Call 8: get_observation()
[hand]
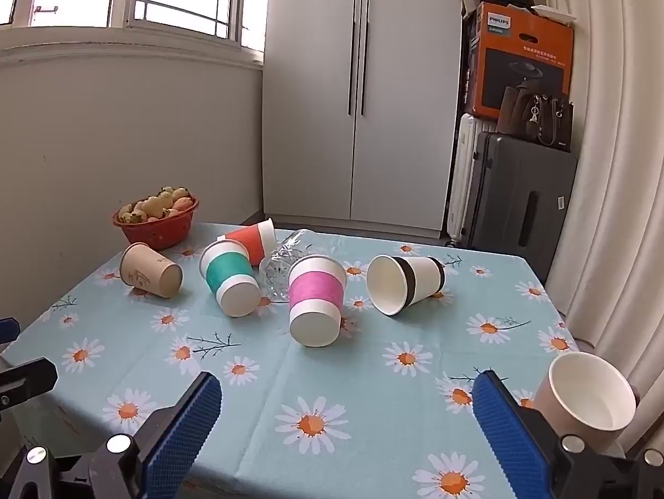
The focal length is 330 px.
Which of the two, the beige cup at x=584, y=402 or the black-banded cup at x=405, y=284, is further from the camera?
the black-banded cup
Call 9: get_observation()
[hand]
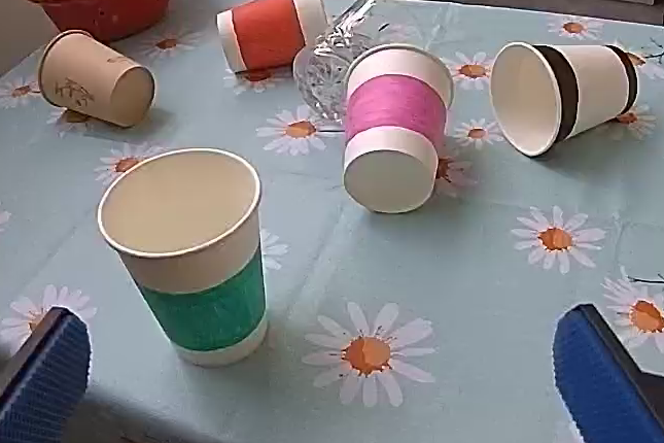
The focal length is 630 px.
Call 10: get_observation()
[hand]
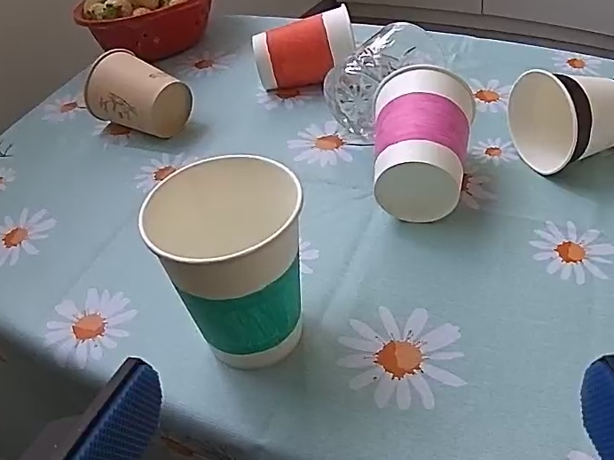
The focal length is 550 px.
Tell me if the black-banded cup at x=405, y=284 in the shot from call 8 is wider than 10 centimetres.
no
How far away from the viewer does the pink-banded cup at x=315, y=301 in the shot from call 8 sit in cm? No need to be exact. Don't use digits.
thirty-five centimetres
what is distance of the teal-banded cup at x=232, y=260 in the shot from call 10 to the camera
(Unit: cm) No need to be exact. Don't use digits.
twenty-one centimetres
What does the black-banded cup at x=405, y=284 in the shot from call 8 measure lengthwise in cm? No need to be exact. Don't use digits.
eleven centimetres
